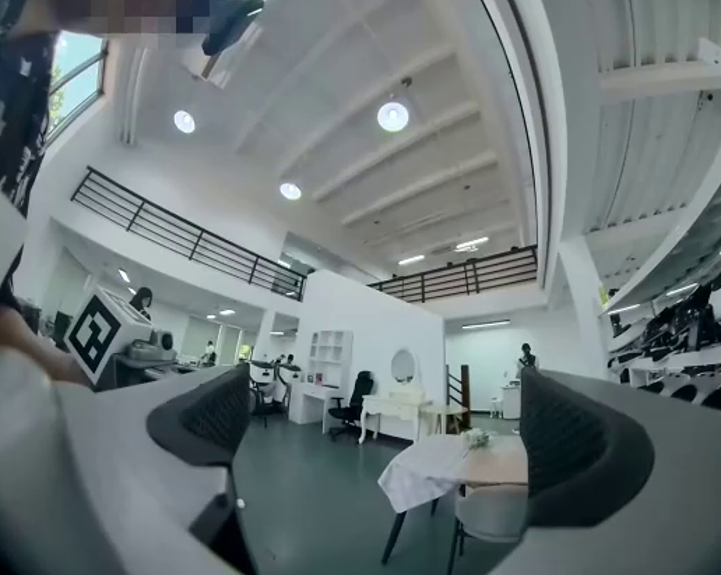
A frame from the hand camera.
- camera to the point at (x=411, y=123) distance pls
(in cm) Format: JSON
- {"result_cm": 404}
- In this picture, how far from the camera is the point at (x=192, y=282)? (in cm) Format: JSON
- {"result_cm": 387}
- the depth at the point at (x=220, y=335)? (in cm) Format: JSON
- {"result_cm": 810}
